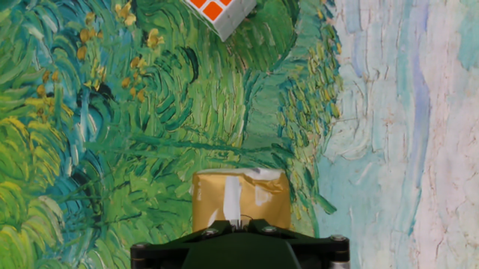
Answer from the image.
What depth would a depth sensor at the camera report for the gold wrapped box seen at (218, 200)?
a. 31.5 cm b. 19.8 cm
a
